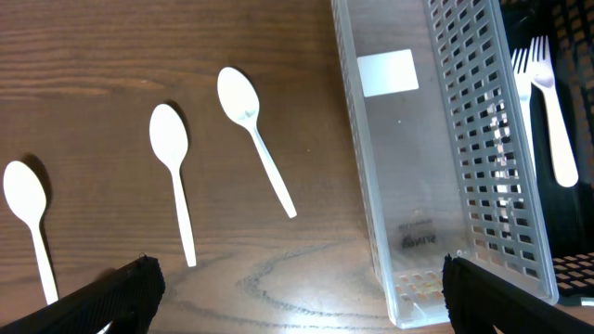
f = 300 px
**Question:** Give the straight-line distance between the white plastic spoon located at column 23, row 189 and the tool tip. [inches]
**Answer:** 13.9 in in a straight line.

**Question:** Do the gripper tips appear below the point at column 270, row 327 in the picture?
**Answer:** No.

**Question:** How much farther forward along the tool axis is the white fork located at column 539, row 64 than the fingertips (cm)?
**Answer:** Roughly 26.2 cm.

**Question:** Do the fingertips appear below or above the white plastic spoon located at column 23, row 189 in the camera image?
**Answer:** The fingertips appear below the white plastic spoon located at column 23, row 189 in the camera image.

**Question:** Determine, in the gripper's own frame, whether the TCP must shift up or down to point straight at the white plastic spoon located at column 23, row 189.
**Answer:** Move down.

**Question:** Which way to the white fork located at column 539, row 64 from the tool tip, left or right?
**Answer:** It's right for the white fork located at column 539, row 64.

